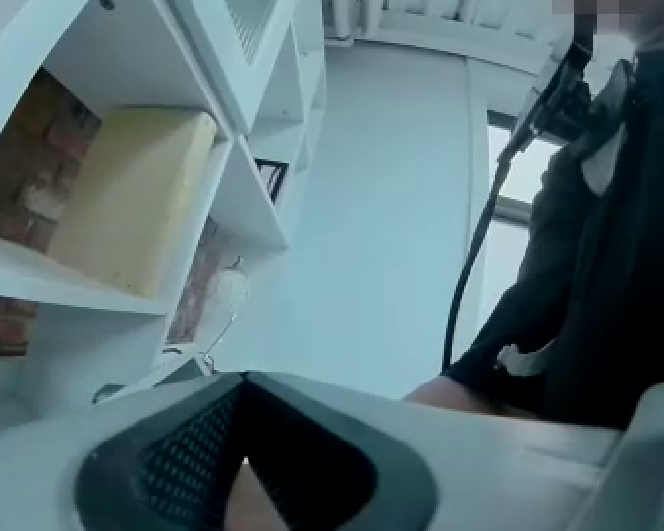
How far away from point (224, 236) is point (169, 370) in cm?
99.6

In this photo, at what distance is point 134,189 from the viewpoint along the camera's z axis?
0.915 ft

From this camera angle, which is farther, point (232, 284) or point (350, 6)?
point (350, 6)

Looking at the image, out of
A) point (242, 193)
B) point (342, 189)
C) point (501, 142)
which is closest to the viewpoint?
point (242, 193)

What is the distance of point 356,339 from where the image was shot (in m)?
1.287

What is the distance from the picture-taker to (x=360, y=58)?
5.248ft

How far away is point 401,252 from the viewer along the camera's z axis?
138.8 cm

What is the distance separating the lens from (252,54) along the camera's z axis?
342 millimetres

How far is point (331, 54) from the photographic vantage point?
5.210 ft

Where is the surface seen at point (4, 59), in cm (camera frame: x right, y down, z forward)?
(-15.6, -10.4, 6.8)

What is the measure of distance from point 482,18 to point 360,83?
1.008m

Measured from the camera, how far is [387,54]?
162.4cm

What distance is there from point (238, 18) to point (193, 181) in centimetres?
21.9

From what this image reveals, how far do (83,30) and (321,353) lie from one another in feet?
4.121

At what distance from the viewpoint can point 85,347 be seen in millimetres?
309

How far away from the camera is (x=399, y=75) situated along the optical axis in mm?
1595

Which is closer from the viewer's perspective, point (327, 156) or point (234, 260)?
point (234, 260)

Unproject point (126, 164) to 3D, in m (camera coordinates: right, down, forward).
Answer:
(-0.239, -0.121, 0.284)

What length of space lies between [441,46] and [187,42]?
1.962 meters

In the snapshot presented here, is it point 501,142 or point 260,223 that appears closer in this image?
point 260,223

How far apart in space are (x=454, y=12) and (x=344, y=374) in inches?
86.56

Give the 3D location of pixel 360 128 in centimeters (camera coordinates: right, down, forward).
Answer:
(17.3, -69.8, 149.5)

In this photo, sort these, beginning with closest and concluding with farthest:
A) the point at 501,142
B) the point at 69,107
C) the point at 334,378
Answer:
the point at 69,107 → the point at 334,378 → the point at 501,142
